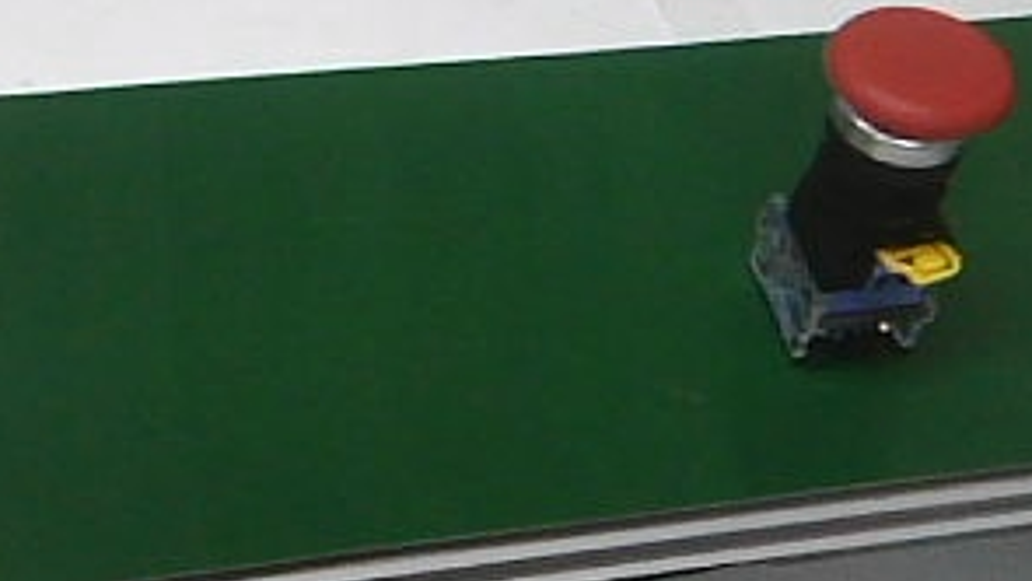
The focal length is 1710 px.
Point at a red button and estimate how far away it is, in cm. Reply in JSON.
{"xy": [925, 75], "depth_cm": 34.5}
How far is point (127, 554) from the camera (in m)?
0.34
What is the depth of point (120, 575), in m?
0.34
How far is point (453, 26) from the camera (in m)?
0.57
